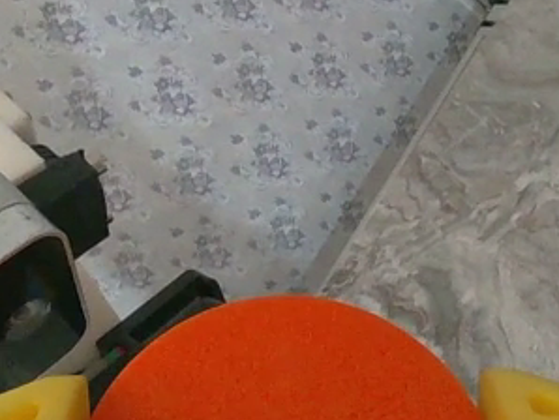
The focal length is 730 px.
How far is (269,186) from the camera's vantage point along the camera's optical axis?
2.642 feet

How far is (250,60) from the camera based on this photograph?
2.481 ft

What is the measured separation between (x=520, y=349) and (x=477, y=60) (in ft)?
1.07

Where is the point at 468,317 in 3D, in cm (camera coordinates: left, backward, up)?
(-15.1, -60.0, -8.5)

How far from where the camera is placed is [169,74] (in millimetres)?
728

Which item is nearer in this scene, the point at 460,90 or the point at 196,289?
the point at 196,289

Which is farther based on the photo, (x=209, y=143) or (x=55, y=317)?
(x=209, y=143)

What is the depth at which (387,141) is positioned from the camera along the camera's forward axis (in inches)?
33.35

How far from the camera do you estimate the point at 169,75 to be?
728 millimetres

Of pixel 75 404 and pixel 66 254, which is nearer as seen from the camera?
pixel 75 404

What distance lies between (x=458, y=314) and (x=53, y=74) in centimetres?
42.6

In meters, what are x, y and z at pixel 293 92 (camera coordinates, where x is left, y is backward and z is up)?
(-0.015, -0.785, 0.127)

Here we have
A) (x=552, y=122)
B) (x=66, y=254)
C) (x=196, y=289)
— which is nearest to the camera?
(x=66, y=254)

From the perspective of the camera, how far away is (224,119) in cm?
76.3

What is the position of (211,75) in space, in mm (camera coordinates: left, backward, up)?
(70, -745, 138)

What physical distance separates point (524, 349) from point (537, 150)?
176 mm

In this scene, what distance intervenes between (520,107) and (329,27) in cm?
22.8

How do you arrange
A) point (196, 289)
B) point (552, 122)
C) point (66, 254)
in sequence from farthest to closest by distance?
point (552, 122) → point (196, 289) → point (66, 254)

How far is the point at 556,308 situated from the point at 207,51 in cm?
40.9

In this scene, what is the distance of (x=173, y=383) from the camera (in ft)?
0.28

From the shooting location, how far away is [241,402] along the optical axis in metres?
0.08

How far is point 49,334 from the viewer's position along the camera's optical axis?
0.15 meters

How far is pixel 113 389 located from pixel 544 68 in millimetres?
653
